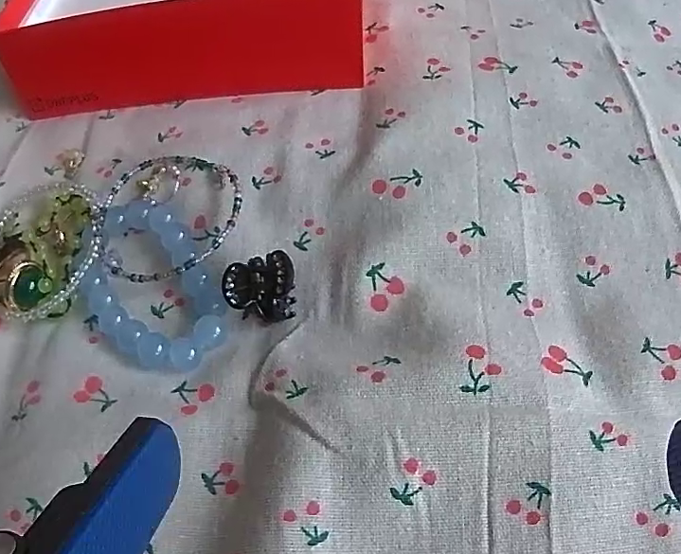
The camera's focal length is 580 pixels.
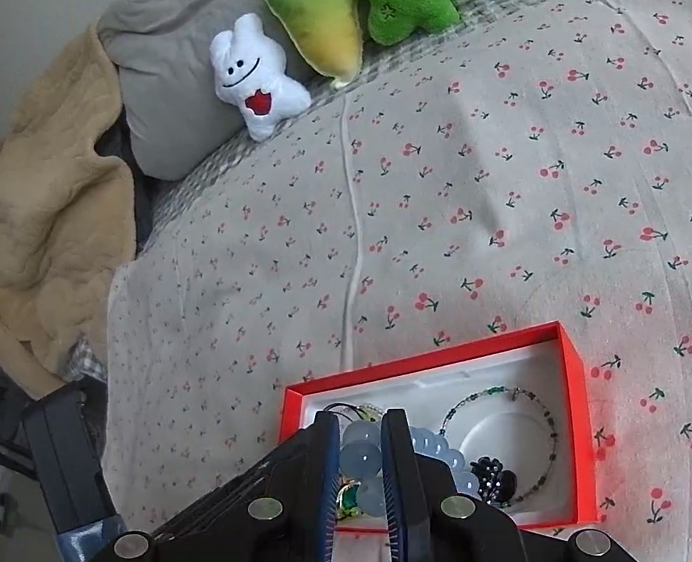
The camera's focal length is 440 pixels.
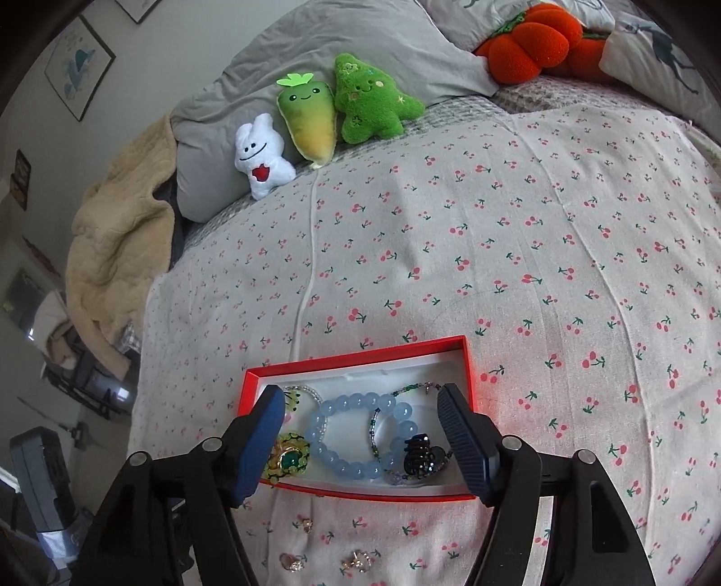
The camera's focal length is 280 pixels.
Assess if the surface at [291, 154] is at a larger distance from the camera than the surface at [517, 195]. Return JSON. {"result": true}
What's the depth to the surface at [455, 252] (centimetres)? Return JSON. {"result_cm": 24.9}
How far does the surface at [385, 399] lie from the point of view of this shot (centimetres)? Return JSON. {"result_cm": 16.8}
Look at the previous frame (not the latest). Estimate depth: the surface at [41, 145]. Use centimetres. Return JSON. {"result_cm": 91.2}
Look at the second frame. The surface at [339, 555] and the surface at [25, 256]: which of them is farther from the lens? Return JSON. {"result": "surface at [25, 256]"}
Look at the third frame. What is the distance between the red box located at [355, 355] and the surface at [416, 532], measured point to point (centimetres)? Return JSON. {"result_cm": 13.2}
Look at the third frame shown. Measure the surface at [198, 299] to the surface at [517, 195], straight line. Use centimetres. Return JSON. {"result_cm": 51.4}
